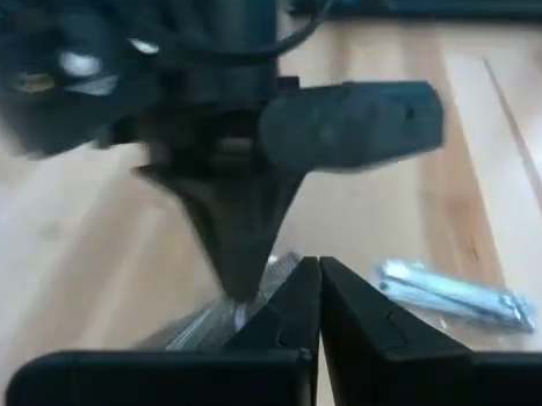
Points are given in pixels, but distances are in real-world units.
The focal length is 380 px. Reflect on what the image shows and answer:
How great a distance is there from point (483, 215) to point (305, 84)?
0.20 m

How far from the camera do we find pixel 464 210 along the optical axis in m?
0.24

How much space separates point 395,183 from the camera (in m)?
0.26

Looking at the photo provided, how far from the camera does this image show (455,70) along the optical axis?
0.36 metres

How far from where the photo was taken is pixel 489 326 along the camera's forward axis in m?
0.19

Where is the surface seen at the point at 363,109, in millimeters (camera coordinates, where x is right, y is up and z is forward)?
(26, 26, 103)

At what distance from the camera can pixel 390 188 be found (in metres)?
0.26

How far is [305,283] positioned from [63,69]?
0.299 feet

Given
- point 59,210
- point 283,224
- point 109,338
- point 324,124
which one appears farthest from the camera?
point 59,210

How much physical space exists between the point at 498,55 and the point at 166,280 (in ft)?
1.26

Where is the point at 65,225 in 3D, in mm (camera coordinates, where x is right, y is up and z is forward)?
(-139, -15, 260)

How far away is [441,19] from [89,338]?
0.47 m

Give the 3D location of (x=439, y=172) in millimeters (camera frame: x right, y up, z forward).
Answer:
(123, 22, 268)

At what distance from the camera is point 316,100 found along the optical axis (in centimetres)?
10.0

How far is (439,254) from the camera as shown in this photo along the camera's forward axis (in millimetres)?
222

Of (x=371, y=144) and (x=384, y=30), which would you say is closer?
(x=371, y=144)

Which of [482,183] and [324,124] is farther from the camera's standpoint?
[482,183]

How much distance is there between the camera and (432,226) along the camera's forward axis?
0.24 metres

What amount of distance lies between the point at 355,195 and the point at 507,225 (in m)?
0.10

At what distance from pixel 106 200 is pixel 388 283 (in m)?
0.20

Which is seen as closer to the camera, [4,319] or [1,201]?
[4,319]

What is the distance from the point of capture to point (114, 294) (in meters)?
0.22

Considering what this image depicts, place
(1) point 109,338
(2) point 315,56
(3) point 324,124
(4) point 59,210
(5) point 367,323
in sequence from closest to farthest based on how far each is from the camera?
(5) point 367,323, (3) point 324,124, (1) point 109,338, (4) point 59,210, (2) point 315,56
